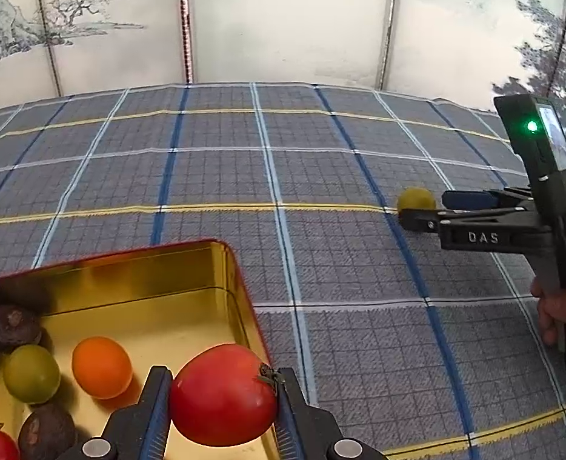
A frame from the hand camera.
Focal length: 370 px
(1) Tell me if the green round fruit seen at (x=31, y=373) is beyond 8 cm from the camera. (Y/N)
Solution: Y
(2) Need depth of the gold-lined rectangular tin seen at (x=122, y=276) from the camera. Roughly is fine.
Solution: about 22 cm
(3) Say which is more distant from the camera: the large red tomato seen at (x=223, y=394) or the small yellow-green round fruit seen at (x=416, y=199).
Solution: the small yellow-green round fruit
(4) farther from camera: the surface at (x=215, y=266) or the surface at (x=376, y=206)?
Solution: the surface at (x=376, y=206)
